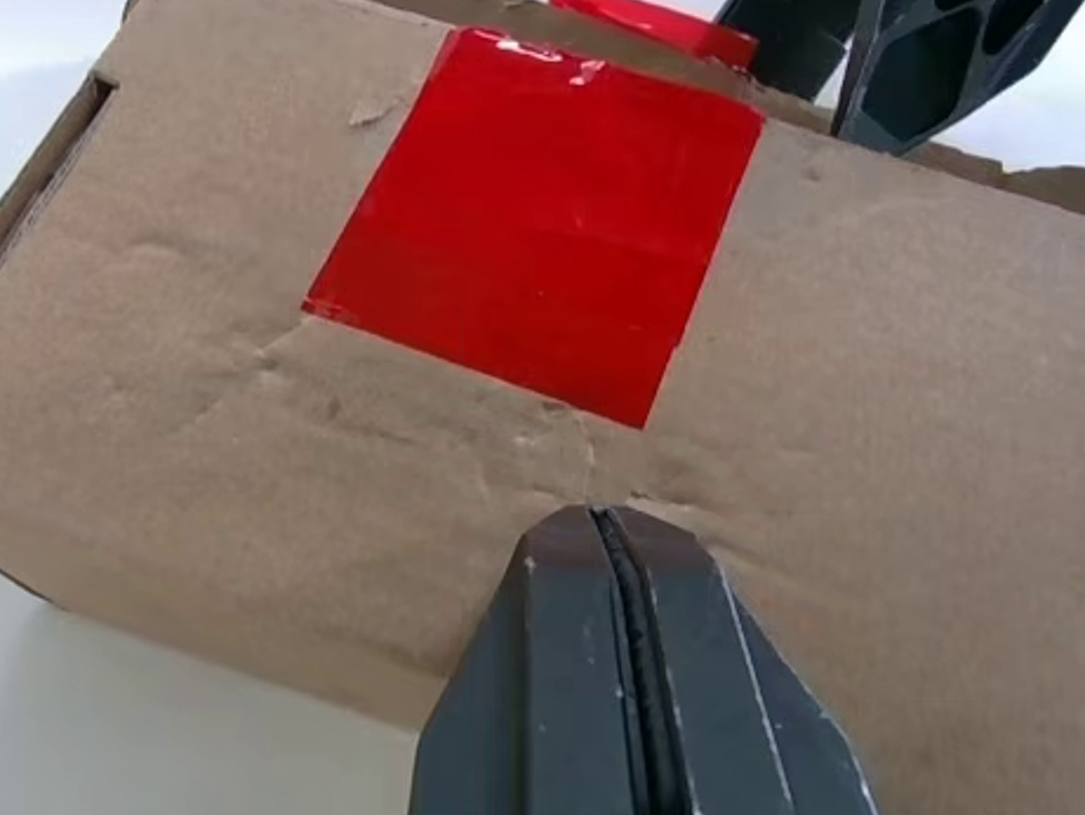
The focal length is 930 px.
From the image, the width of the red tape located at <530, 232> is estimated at 4 cm.
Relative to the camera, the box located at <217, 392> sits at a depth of 11 cm.
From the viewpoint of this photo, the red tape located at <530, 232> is 12 cm away.
